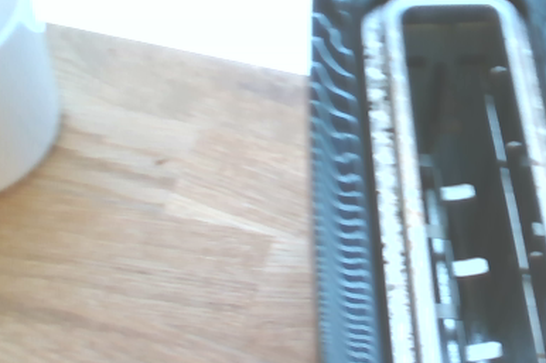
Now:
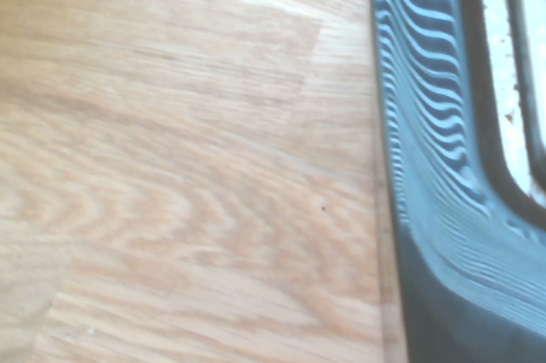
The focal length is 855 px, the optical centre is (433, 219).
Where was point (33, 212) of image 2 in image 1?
out of view
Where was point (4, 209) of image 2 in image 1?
out of view
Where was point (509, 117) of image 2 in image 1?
out of view
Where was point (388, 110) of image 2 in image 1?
out of view
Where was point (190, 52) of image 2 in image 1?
[161, 267]
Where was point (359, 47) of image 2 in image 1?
[303, 259]
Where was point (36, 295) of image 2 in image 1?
out of view
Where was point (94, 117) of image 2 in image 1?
[78, 326]
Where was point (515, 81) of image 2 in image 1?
out of view
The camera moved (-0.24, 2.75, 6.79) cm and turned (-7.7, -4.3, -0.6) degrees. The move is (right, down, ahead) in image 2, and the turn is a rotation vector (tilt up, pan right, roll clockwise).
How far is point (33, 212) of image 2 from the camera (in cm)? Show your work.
In image 1: out of view, so can't triangulate
Estimated depth ≈ 27.1 cm
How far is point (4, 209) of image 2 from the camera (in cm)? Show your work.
In image 1: out of view, so can't triangulate
Estimated depth ≈ 27.1 cm
